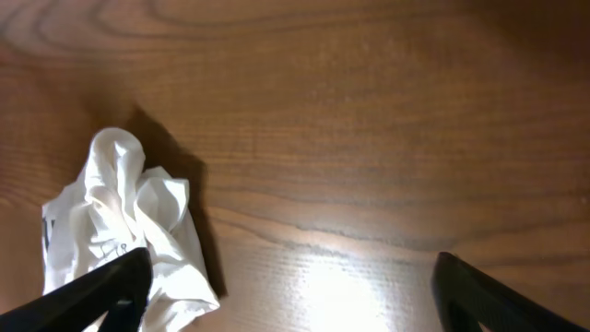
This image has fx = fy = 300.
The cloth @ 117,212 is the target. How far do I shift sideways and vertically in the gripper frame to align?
Shift 16.8 centimeters left and 8.8 centimeters down.

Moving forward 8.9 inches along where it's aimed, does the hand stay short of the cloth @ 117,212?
No.

